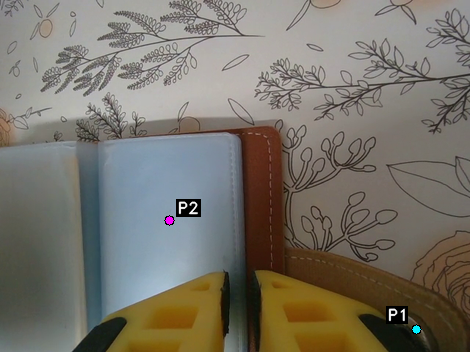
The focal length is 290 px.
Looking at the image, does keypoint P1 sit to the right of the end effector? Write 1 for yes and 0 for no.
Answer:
1
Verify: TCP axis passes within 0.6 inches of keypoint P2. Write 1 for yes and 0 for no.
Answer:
0
